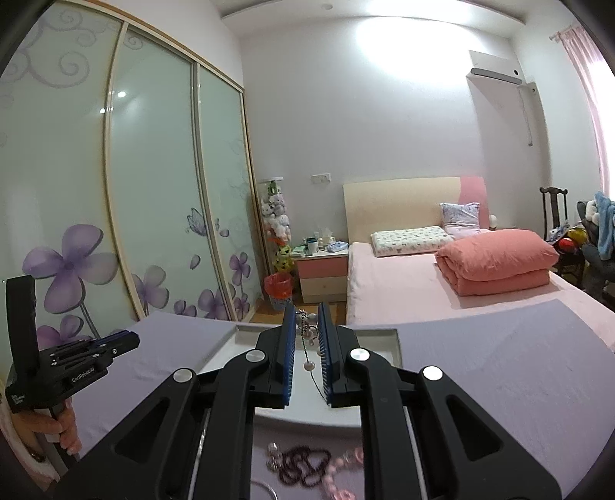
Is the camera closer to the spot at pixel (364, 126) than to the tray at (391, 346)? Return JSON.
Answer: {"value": false}
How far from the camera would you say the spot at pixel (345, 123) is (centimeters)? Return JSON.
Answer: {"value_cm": 204}
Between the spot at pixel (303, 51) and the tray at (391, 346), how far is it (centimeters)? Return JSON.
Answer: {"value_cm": 277}
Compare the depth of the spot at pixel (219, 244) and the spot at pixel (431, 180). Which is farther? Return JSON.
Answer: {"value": "spot at pixel (431, 180)"}
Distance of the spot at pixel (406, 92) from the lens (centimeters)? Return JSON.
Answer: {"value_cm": 183}
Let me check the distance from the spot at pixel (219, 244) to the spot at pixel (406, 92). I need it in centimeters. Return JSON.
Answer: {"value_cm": 224}
